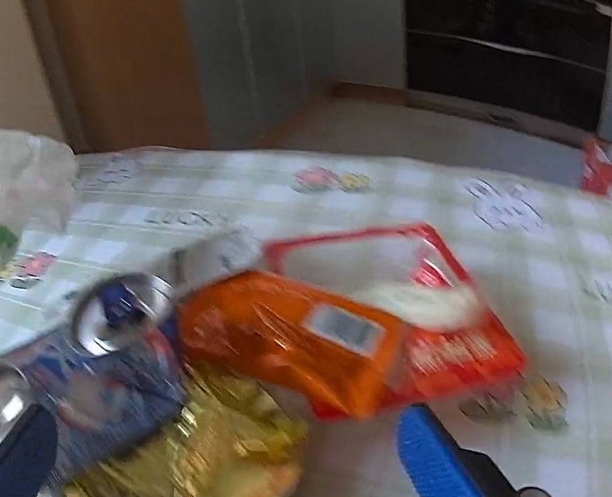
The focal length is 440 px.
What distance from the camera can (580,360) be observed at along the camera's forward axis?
26.5cm

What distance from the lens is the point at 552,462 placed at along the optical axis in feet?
0.69

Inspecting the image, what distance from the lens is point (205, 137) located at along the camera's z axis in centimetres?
106.2

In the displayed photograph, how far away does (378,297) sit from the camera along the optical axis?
0.845 ft

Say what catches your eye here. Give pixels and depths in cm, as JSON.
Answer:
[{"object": "orange wrapper", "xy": [285, 346], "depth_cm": 21.5}, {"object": "can", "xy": [83, 375], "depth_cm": 16.5}, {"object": "table", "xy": [585, 401], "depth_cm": 23.8}, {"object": "red packet", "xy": [436, 323], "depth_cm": 23.2}, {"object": "gold wrapper", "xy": [184, 496], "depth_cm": 15.6}]

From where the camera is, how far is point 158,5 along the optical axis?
2.659 feet

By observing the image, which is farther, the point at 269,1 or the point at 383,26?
the point at 383,26

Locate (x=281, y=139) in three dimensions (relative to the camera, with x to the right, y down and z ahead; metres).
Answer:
(-0.083, -0.415, 1.644)

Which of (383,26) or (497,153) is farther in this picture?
(383,26)

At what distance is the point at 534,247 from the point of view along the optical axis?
36.4cm

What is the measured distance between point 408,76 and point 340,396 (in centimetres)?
193.5

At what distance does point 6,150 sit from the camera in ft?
0.76

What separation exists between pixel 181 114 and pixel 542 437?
0.96 meters

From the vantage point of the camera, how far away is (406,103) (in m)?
1.94

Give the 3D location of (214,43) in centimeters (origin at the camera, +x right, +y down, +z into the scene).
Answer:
(-23.9, -59.5, 115.5)

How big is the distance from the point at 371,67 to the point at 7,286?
6.186 feet

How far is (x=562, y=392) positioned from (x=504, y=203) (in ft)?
0.73

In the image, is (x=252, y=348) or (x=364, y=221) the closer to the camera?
(x=252, y=348)
